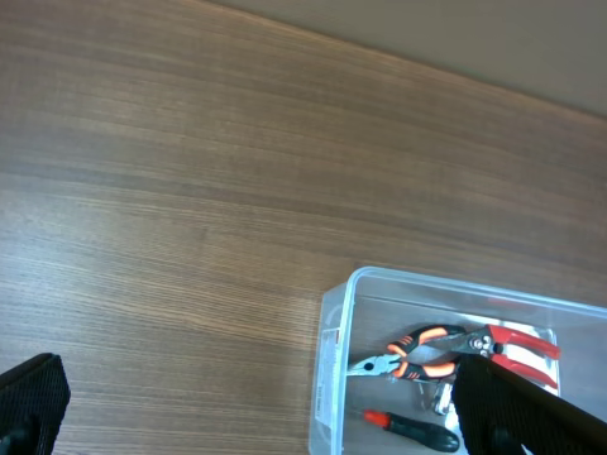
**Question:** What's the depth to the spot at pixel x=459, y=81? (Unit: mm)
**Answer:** About 563 millimeters.

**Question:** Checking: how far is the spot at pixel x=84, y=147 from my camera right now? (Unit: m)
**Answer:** About 0.40 meters.

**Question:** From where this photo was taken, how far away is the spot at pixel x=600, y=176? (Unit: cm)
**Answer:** About 59 centimeters.

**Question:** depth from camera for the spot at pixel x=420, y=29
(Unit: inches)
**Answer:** About 20 inches.

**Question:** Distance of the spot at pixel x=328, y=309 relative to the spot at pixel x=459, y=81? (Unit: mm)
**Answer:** About 366 millimeters.

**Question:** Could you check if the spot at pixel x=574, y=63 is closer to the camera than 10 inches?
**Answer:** No.

